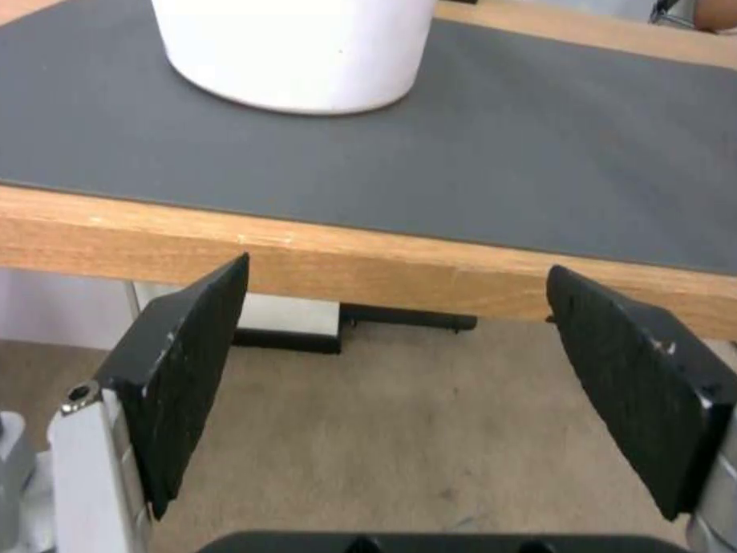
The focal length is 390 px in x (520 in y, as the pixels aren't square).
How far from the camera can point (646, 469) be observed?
0.085 m

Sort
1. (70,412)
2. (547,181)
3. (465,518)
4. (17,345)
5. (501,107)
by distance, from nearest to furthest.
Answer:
(70,412) < (547,181) < (501,107) < (465,518) < (17,345)

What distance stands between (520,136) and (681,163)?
0.397ft

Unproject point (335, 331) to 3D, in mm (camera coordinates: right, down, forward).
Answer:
(-97, 121, 1149)

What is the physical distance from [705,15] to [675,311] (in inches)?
81.21

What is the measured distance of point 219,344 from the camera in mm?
107

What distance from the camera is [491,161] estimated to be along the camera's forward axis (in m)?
0.237

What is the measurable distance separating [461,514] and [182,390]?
924mm

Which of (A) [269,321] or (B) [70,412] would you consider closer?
(B) [70,412]

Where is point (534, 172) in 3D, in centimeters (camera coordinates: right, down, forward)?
(10.0, -4.7, 23.5)

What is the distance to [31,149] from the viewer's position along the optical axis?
0.584ft

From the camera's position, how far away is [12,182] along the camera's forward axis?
0.162m

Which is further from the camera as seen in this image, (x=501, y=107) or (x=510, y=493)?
(x=510, y=493)

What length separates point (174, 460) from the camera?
0.278ft

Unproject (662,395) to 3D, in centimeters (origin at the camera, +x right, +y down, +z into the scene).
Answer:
(6.2, 1.9, 8.1)

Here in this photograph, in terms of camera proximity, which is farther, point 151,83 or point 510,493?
point 510,493

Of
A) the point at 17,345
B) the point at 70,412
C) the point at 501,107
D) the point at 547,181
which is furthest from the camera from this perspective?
the point at 17,345

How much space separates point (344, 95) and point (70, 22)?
232mm

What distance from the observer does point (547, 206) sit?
8.33 inches

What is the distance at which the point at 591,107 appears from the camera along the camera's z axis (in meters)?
0.331

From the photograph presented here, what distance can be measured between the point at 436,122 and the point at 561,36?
14.99 inches

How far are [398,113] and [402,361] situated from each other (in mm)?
941

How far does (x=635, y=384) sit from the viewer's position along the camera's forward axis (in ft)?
0.289
